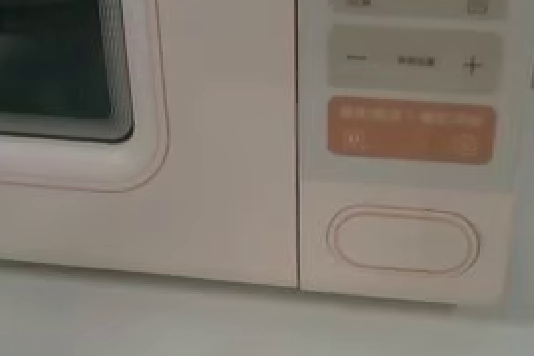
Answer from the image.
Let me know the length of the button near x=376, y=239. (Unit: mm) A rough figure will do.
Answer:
57 mm
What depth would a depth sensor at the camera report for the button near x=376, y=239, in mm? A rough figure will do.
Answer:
299 mm
